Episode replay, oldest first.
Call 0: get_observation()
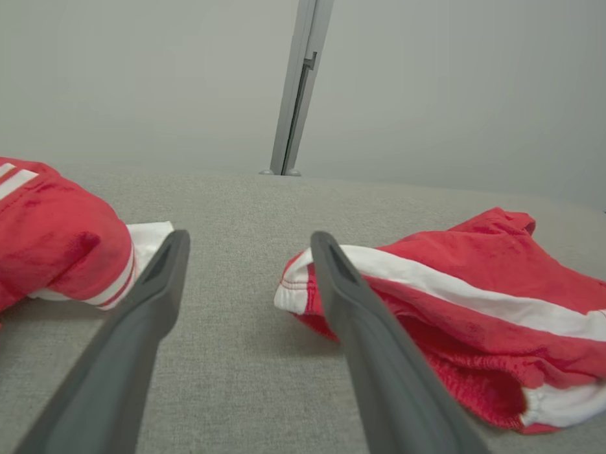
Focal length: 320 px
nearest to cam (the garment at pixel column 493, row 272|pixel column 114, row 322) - Pixel column 114, row 322
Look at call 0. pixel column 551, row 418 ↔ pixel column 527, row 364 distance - 33 mm
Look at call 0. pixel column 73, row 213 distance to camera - 170 mm
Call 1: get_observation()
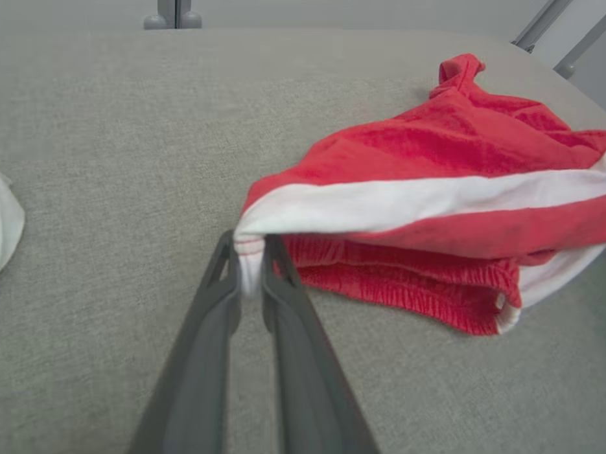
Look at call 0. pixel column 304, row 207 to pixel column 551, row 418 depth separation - 169 mm
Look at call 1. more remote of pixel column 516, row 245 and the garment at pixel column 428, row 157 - The garment at pixel column 428, row 157
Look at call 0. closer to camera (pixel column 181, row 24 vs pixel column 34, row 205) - Pixel column 34, row 205
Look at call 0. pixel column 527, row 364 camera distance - 220 mm
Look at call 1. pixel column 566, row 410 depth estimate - 206 mm
